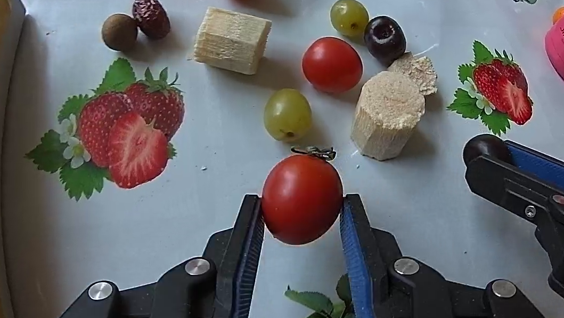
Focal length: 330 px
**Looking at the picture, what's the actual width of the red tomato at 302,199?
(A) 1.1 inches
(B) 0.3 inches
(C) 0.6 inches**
(A)

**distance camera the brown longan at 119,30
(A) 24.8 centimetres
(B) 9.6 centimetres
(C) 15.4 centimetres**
(C)

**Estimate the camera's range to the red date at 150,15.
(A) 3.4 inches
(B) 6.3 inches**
(B)

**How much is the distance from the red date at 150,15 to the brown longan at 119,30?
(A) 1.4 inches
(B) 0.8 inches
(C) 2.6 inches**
(B)

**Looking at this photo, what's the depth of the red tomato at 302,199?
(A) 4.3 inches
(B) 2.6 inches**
(A)

